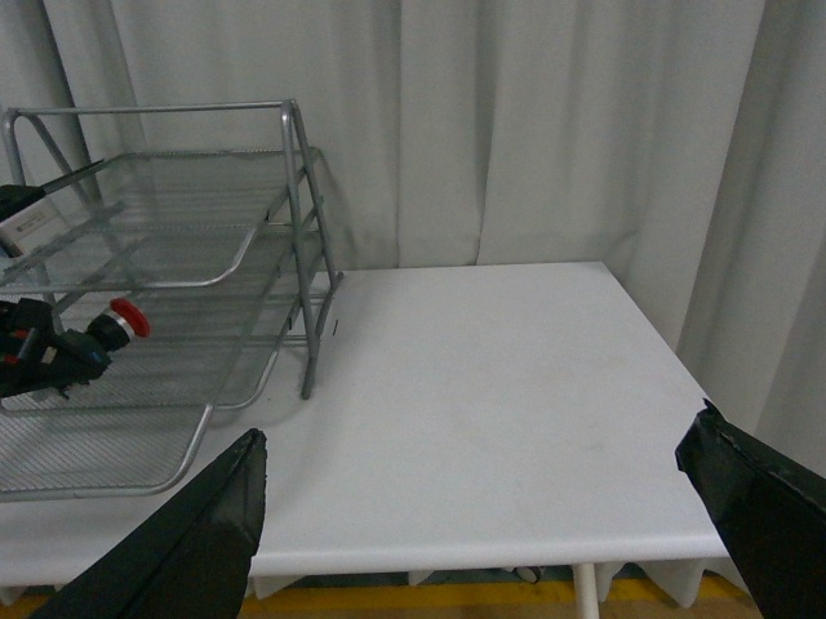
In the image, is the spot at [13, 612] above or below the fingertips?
below
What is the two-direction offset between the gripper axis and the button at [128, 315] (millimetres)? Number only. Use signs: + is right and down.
-231, 129
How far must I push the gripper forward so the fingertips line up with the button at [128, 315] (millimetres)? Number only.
267
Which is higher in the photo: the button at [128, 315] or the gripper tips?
the button at [128, 315]
